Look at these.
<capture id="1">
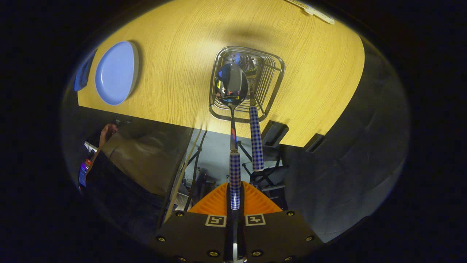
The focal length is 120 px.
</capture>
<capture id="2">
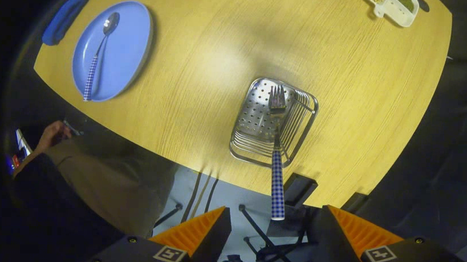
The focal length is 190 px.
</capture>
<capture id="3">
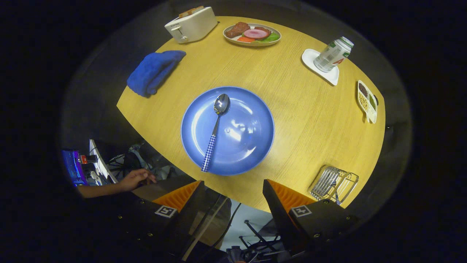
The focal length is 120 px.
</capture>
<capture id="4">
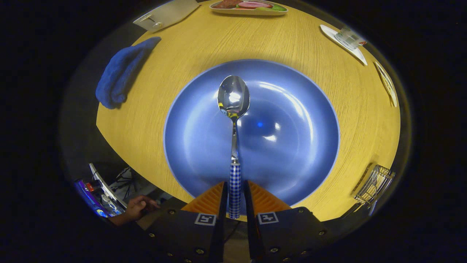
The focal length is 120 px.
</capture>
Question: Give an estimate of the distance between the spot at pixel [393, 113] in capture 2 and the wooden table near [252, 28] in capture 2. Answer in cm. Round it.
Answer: approx. 30 cm

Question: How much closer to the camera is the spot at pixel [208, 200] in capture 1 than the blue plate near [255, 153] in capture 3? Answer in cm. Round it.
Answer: 14 cm

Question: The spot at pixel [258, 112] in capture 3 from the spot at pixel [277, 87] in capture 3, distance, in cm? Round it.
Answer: approx. 9 cm

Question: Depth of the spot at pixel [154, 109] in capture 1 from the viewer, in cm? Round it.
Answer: approx. 23 cm

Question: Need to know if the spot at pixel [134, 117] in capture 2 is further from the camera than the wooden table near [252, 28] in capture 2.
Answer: yes

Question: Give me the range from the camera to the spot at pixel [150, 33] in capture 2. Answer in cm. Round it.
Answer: approx. 23 cm

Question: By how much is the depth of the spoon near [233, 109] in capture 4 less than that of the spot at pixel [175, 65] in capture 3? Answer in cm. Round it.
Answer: 13 cm

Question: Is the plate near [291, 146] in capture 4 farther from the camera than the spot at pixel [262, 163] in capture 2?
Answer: no

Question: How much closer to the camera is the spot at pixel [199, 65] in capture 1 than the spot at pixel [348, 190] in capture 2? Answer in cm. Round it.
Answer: 14 cm

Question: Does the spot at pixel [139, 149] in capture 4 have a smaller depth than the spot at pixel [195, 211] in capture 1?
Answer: no

